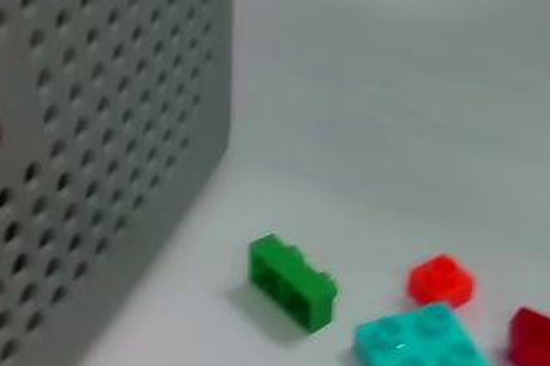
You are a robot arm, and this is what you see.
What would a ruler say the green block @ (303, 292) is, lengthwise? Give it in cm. Approx. 3.4 centimetres
